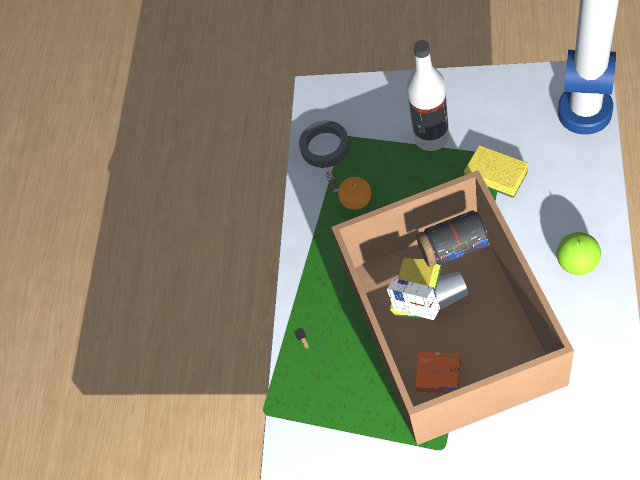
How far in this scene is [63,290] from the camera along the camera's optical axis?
294.3 cm

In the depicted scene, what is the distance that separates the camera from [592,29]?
174.7 cm

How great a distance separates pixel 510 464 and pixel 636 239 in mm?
1175

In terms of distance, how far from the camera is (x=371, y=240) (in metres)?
1.922

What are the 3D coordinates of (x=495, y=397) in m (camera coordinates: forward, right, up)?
(1.724, 0.309, -0.277)

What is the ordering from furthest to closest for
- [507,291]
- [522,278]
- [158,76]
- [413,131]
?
[158,76] → [413,131] → [507,291] → [522,278]

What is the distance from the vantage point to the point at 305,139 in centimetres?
213.9

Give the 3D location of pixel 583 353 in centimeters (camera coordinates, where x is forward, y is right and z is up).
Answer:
(183.1, 49.3, -21.2)

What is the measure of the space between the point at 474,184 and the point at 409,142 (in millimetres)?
284

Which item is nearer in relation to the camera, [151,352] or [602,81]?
[602,81]

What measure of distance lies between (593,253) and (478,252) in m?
0.229

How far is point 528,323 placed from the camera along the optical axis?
73.77 inches

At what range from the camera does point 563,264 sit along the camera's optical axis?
187.4cm

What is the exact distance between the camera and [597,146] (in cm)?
203.9

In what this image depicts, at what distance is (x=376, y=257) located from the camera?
1986 mm

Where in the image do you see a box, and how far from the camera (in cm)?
(437, 372), 182.9 cm

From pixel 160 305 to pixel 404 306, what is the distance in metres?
1.235

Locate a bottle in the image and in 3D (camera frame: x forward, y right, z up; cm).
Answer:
(427, 101), at (194.7, 21.4, 27.6)

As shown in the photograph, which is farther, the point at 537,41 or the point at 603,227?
the point at 537,41
